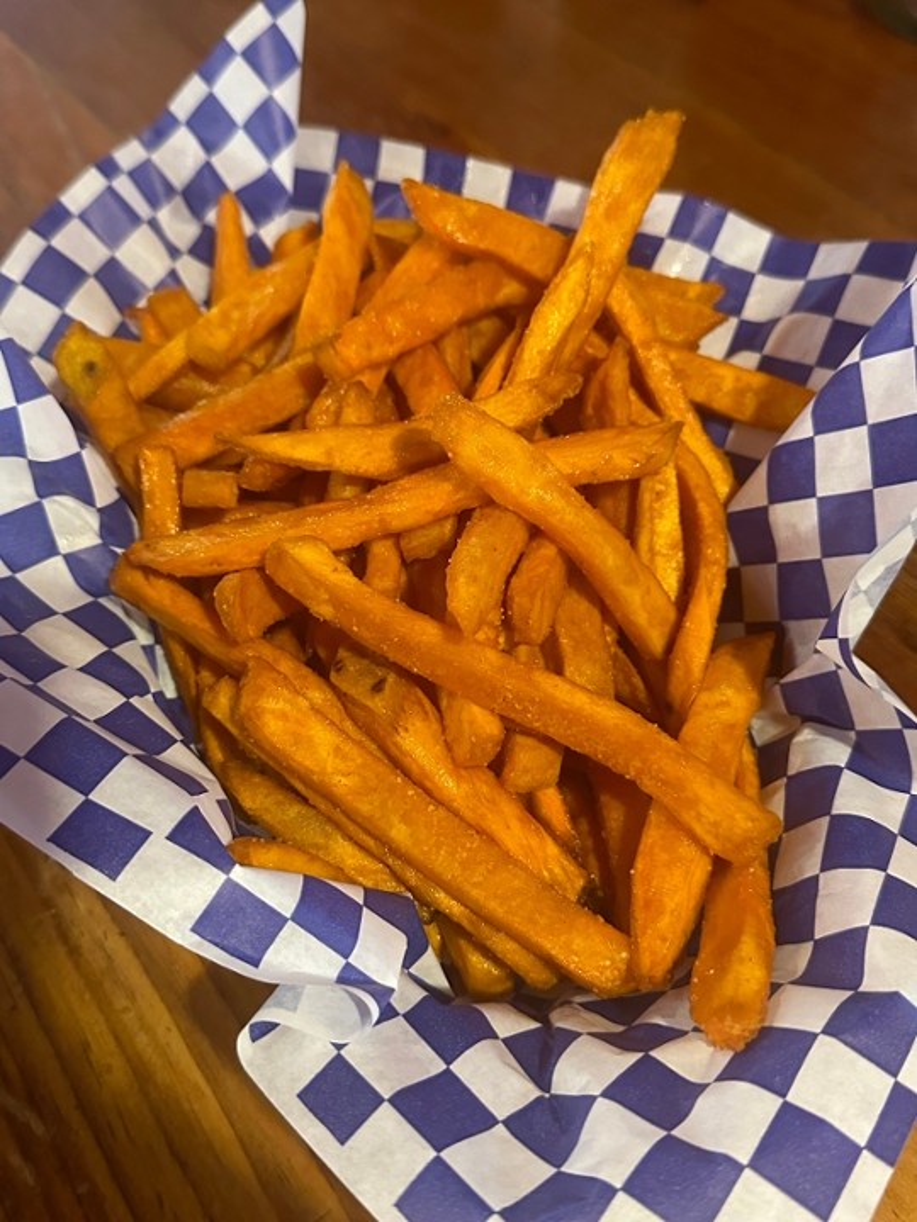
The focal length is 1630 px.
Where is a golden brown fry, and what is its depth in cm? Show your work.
Pixel: (399, 506)
Opposite edges: (135, 562), (675, 440)
Apparent span = √((675 - 135)² + (562 - 440)²) = 554 px
Actual span ≈ 10.1 cm
Distance = focal length × actual span / apparent span = 1630 × 10.1 / 554 = 29.7 cm
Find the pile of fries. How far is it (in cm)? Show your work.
Pixel: (464, 574)
Opposite edges: (233, 201), (715, 1042)
Apparent span = √((715 - 233)² + (1042 - 201)²) = 969 px
Actual span ≈ 17.9 cm
Distance = focal length × actual span / apparent span = 1630 × 17.9 / 969 = 30.1 cm
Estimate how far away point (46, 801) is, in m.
0.28
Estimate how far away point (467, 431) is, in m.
0.28
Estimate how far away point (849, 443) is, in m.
0.32
